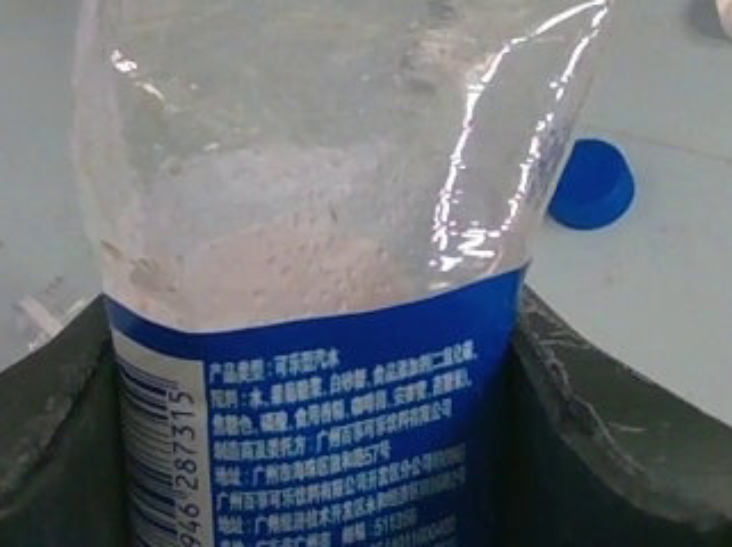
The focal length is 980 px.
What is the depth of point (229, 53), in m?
0.091
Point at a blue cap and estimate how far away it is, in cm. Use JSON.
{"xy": [596, 181], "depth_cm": 32.6}
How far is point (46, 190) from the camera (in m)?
0.460
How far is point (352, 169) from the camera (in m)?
0.095
